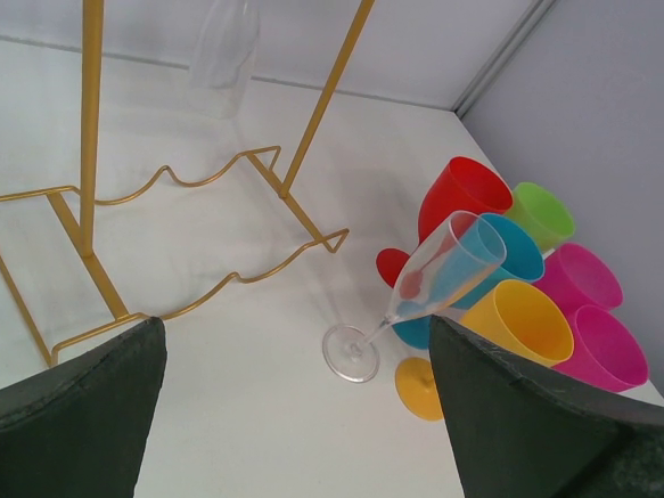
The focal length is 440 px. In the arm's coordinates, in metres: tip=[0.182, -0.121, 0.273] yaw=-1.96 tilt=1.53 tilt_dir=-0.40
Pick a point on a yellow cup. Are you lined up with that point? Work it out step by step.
Yellow cup: pixel (516, 316)
Going straight down, the gripper lands at: (168, 489)
Error right in the picture: about 0.277 m
Error up in the picture: about 0.146 m
Picture right, in the arm's axes = (cos(yaw), sin(yaw)) = (cos(-1.96), sin(-1.96)) = (-0.379, -0.925)
Picture up, in the arm's axes = (-sin(yaw), cos(yaw)) = (0.925, -0.379)
Move = error right * picture right + error up * picture up = 0.277 * (-0.379, -0.925) + 0.146 * (0.925, -0.379) = (0.030, -0.312) m
Target = tip + move = (0.182, -0.121) + (0.030, -0.312) = (0.212, -0.433) m
Length of the move = sqrt(0.030^2 + (-0.312)^2) = 0.313 m
Lined up (within 0.02 m)? 0.313 >= 0.02, so no
